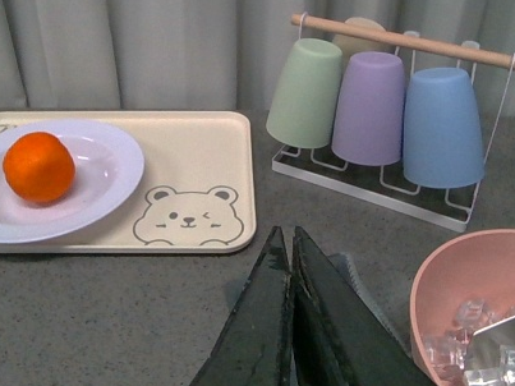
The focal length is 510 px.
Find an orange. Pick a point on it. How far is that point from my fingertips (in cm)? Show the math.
Where the fingertips would meet: pixel (271, 238), depth: about 10.0 cm
Orange: pixel (40, 168), depth: about 54.1 cm
Ahead = object depth - fingertip depth = 54.1 - 10.0 = 44.1 cm
Right of the fingertips: about -21.2 cm
Down from the fingertips: about 2.5 cm
Distance = sqrt(ahead^2 + right^2 + down^2) = sqrt(44.1^2 + (-21.2)^2 + 2.5^2) = 49.0 cm
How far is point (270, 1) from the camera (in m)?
0.705
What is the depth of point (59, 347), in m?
0.417
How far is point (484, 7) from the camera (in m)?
0.725
